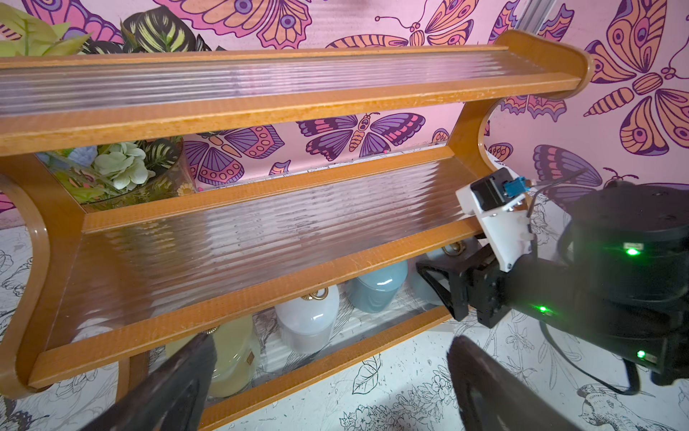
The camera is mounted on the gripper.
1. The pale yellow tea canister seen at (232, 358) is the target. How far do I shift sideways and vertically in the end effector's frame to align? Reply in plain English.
The in-plane displacement from the gripper axis to the pale yellow tea canister seen at (232, 358) amounts to 9.4 cm to the left and 12.9 cm down.
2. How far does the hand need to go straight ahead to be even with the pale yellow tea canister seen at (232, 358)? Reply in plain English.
In the pointing direction, the distance still to close between the jaws and the pale yellow tea canister seen at (232, 358) is 8.1 cm.
